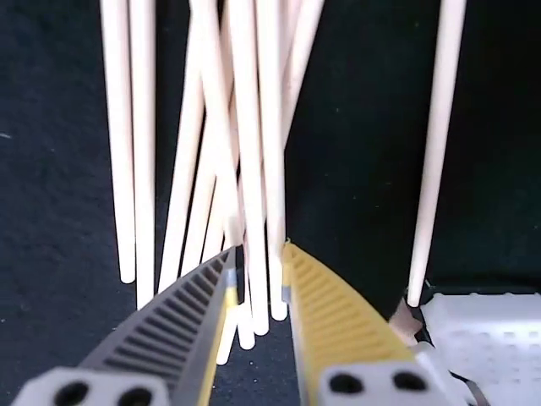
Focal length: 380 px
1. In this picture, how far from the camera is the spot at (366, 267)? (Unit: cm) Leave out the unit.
14.7
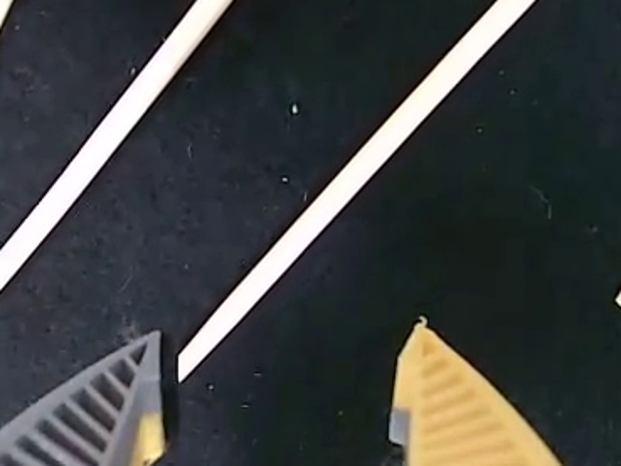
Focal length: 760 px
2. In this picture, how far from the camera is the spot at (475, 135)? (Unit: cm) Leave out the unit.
17.2
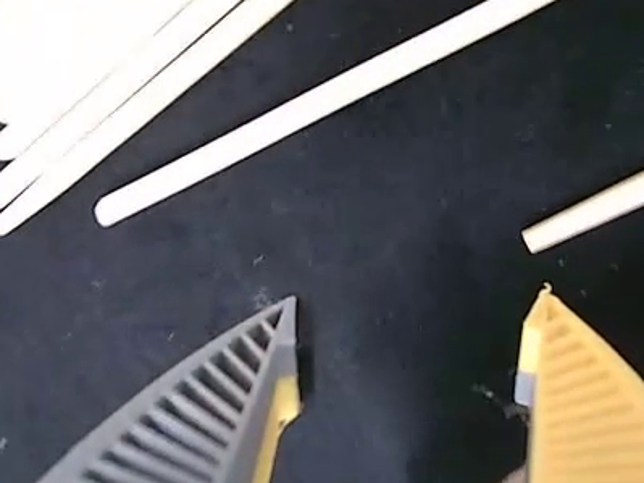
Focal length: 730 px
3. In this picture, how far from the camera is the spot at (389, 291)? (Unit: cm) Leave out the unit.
16.7
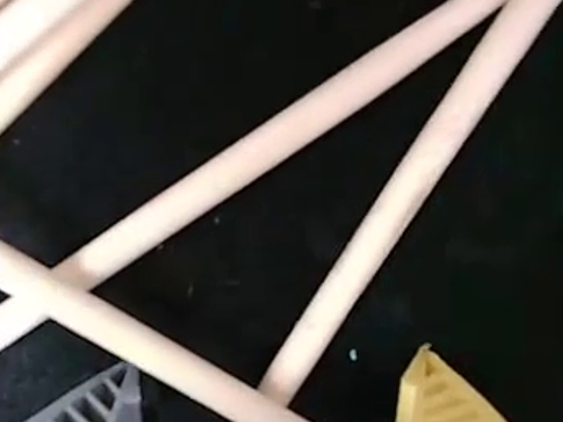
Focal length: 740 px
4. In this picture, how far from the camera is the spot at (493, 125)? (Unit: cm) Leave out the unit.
11.3
